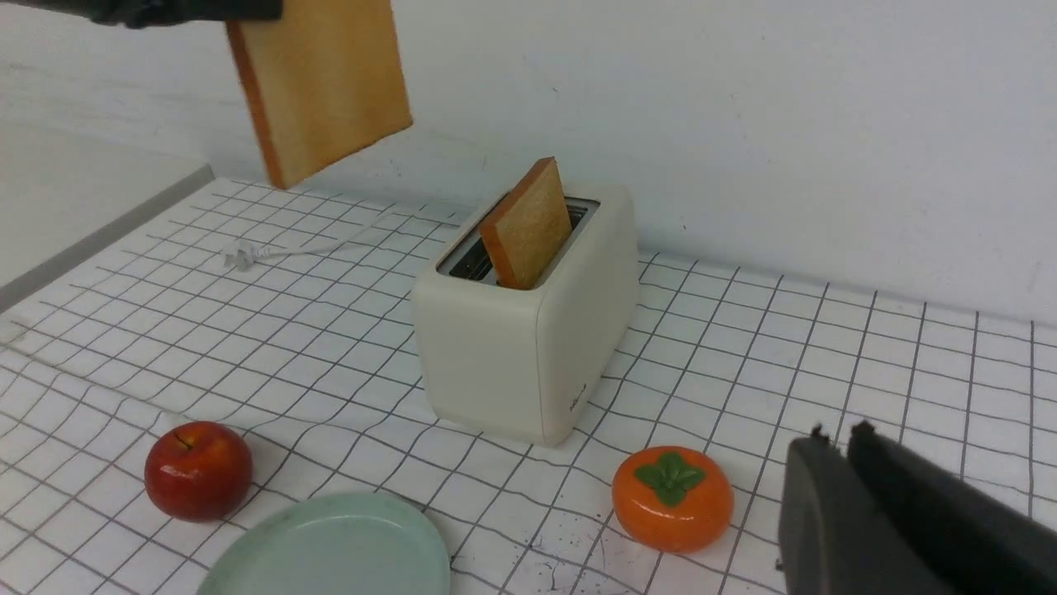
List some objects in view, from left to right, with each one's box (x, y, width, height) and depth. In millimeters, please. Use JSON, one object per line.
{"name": "red apple", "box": [145, 421, 107, 100], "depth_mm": 588}
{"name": "green plate", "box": [197, 493, 253, 102], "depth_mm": 589}
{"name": "white toaster", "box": [411, 186, 227, 259], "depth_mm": 574}
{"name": "orange persimmon", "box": [612, 446, 121, 107], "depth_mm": 525}

